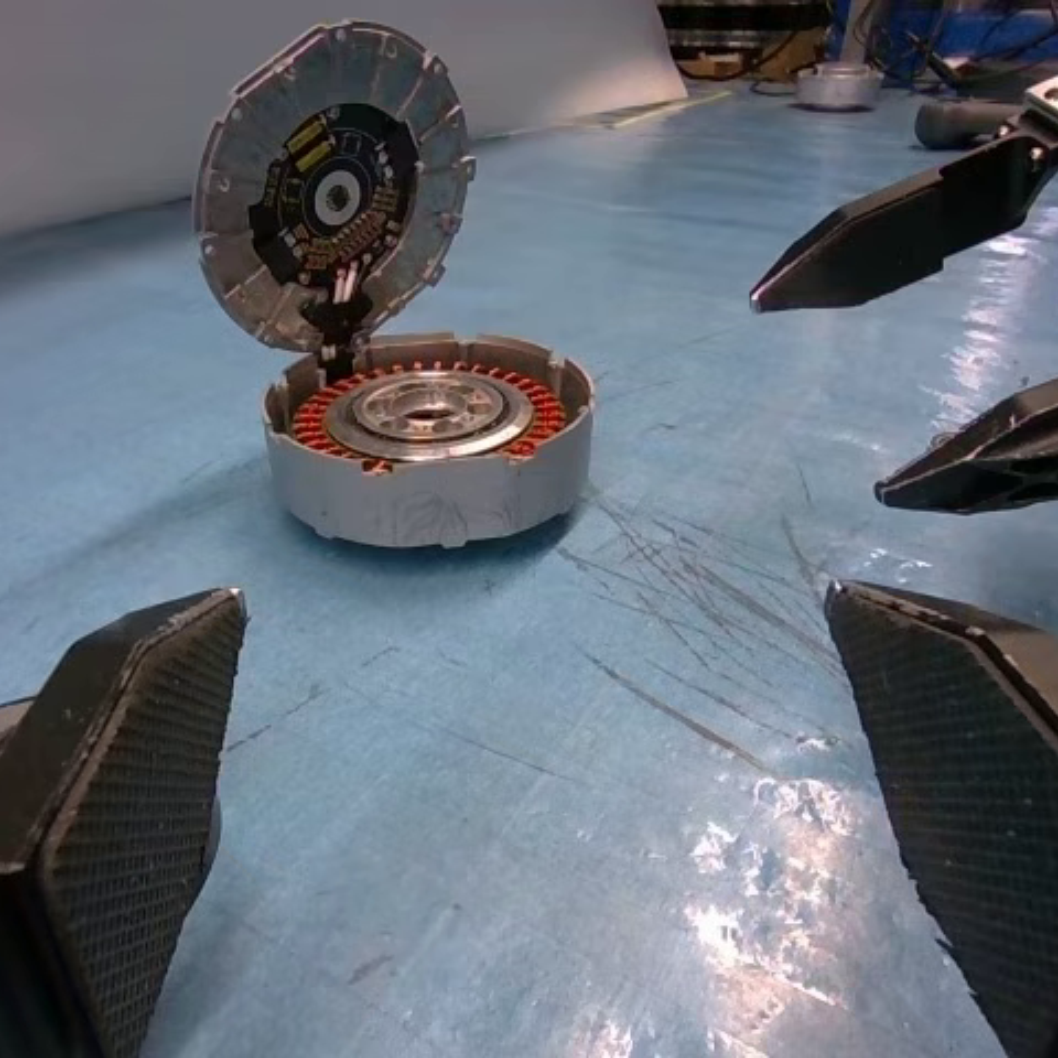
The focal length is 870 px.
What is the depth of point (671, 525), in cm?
24.2
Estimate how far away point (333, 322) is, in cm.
26.4
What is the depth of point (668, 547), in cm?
23.2
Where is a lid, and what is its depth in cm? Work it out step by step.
Location: (338, 166)
Edge pixels: (211, 284), (453, 90)
Size in pixels = √((453 - 211)² + (284 - 90)²) = 310 px
Actual size ≈ 8.8 cm
Distance = focal length × actual size / size in pixels = 870 × 8.8 / 310 = 24.7 cm
